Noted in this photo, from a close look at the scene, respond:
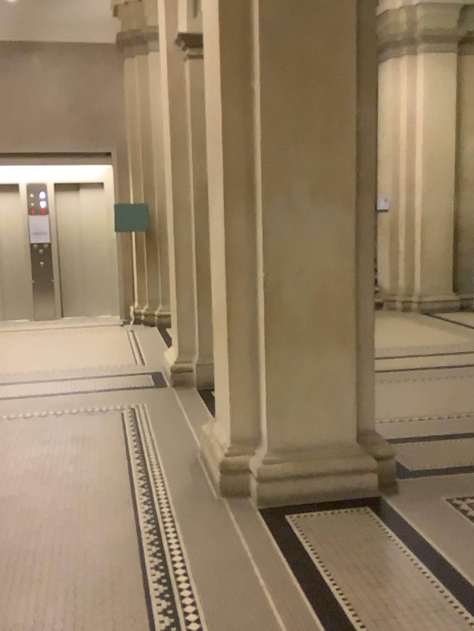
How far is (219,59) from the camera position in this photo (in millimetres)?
3870

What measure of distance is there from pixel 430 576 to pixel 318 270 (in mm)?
1650

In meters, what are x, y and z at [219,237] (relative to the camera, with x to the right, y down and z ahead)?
(-0.10, -0.45, 4.01)

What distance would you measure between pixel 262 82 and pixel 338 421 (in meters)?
1.96

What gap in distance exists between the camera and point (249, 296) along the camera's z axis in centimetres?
394

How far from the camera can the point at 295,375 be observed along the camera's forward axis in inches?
155

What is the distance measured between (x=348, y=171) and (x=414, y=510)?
6.17 ft

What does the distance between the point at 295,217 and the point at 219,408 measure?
48.7 inches

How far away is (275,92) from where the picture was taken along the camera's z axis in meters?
3.70

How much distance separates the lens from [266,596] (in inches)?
117

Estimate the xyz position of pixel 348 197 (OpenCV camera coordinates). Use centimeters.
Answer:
(62, -66, 385)

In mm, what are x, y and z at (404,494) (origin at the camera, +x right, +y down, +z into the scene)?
(950, 1016, 3992)

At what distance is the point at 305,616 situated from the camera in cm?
283

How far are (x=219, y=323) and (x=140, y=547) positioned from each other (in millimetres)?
1345

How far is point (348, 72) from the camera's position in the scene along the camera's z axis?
3731 mm

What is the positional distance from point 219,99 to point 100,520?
2.42 m

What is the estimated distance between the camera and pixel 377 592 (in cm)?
298

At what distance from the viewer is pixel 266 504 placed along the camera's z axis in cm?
386
